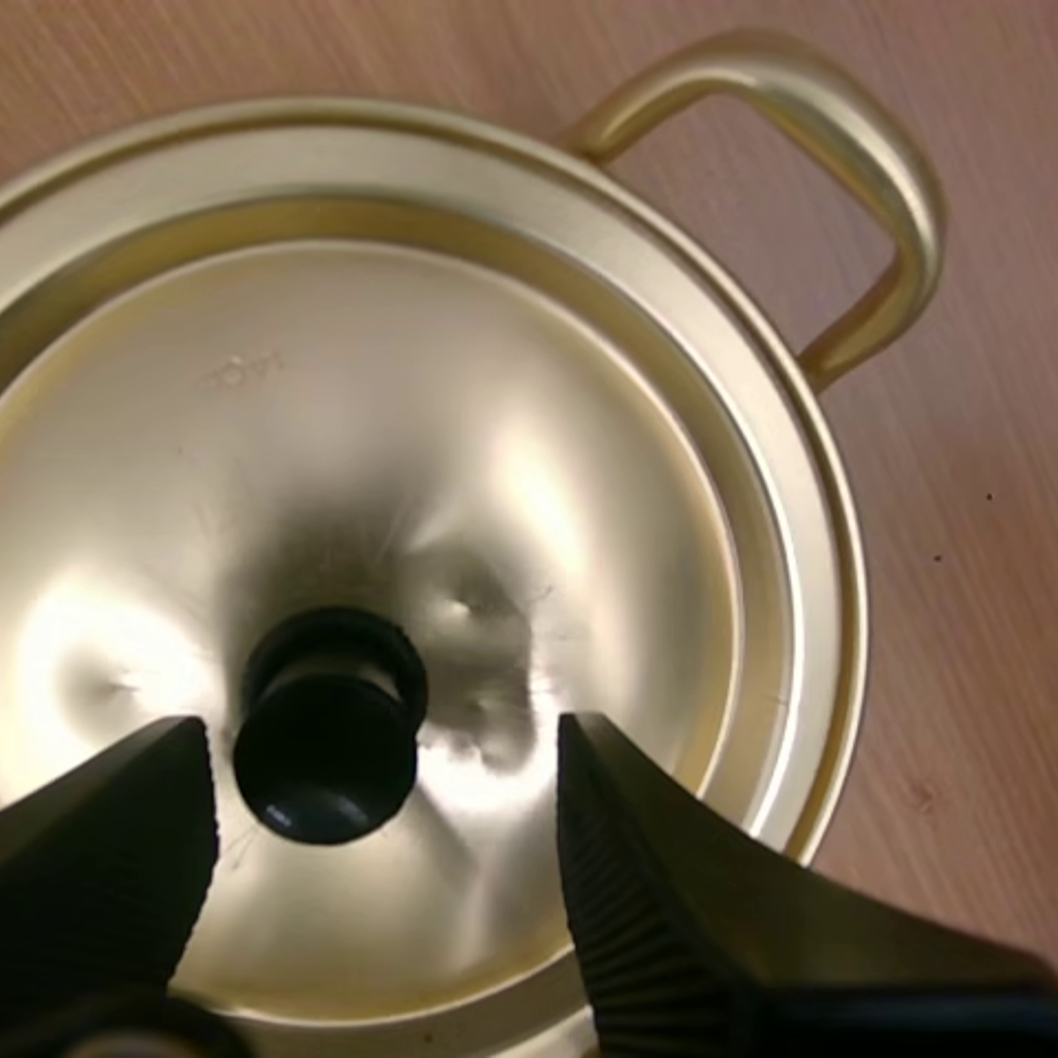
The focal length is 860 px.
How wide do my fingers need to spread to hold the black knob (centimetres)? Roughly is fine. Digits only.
2
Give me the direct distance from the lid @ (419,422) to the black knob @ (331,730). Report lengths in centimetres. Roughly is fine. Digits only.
5
